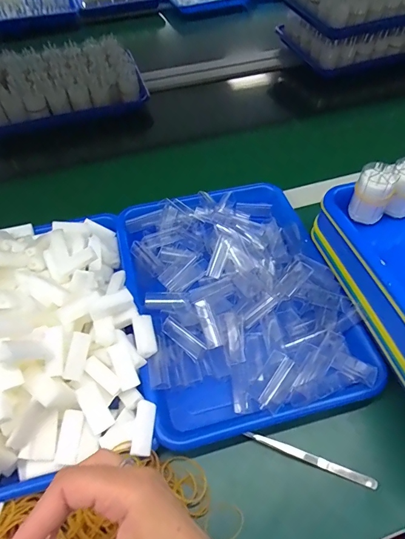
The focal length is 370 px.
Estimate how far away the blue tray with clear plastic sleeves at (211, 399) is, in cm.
45.4
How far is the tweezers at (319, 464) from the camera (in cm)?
35.4
